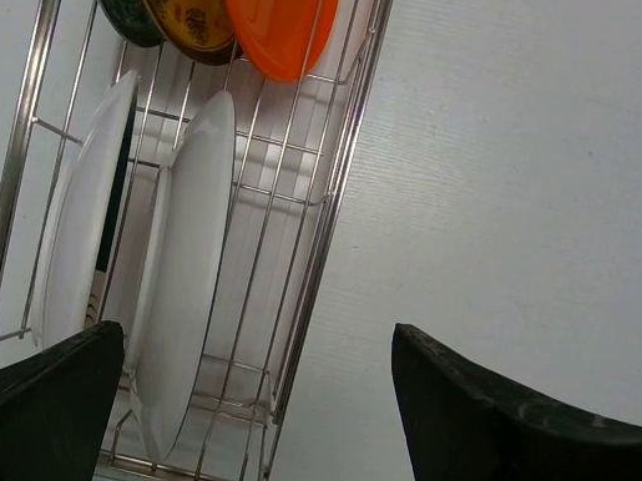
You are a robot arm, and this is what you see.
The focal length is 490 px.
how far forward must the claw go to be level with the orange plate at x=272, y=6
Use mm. 292 millimetres.
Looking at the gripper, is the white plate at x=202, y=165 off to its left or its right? Left.
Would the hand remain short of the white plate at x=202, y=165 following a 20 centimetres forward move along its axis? No.
